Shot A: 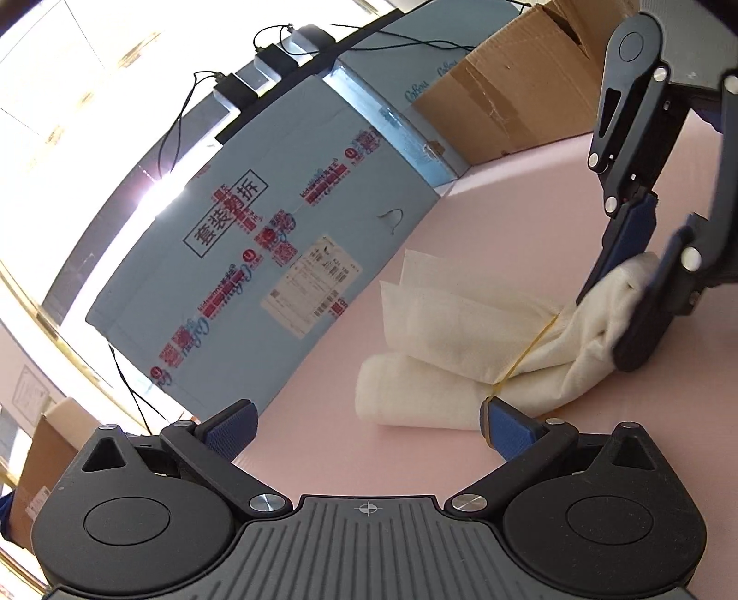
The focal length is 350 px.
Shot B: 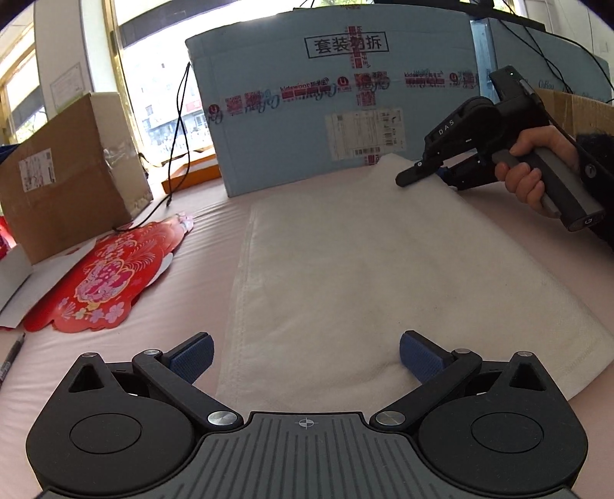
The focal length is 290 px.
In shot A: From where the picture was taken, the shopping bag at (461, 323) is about 17.0cm away.
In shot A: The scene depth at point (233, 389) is 42.4cm.
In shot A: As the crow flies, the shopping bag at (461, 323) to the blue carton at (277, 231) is 33.0cm.
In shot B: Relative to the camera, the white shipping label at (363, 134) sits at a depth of 41.8cm.
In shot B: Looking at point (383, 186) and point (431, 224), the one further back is point (383, 186).
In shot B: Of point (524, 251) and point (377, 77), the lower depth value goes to point (524, 251).
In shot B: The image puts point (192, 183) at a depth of 59.6cm.
